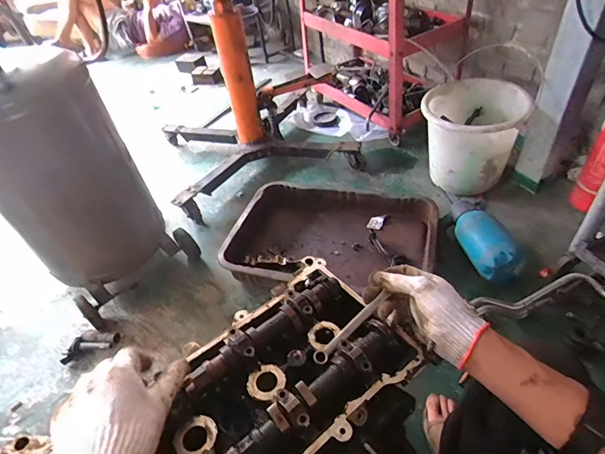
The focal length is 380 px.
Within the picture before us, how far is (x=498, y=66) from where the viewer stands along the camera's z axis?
160.7 cm

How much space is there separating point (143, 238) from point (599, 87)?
1.732 meters

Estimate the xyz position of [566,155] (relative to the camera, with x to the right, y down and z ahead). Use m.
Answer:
(1.038, -0.280, 1.446)

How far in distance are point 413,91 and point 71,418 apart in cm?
183.3

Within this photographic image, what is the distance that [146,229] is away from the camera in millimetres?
1232

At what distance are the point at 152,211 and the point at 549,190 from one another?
1.491 metres

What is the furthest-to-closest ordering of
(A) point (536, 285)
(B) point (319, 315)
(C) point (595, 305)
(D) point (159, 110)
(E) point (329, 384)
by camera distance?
(D) point (159, 110) > (A) point (536, 285) > (C) point (595, 305) > (B) point (319, 315) > (E) point (329, 384)

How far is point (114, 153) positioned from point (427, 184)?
1167mm

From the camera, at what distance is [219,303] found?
3.967ft

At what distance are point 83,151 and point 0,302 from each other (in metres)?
0.681

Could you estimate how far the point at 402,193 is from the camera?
1394 mm

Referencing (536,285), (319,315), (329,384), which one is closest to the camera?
(329,384)

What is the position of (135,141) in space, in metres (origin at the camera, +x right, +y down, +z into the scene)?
(-1.024, -0.528, 2.347)

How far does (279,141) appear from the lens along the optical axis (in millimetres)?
1717

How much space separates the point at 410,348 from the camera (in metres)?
0.446

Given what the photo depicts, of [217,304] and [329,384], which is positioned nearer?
[329,384]

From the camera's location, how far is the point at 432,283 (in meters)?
0.441

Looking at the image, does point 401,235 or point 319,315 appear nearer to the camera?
point 319,315

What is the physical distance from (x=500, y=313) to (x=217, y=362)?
88.3cm

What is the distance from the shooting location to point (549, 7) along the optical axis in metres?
1.084

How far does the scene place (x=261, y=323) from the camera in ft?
1.556

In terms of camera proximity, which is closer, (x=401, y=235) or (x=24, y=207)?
(x=24, y=207)

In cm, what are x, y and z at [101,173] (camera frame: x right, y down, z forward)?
(-57.2, -15.2, 109.0)
